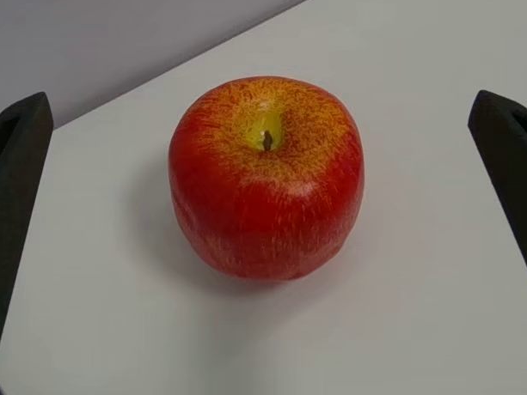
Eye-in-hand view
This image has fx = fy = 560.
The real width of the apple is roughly 7.2cm.
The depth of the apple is 20.3cm.
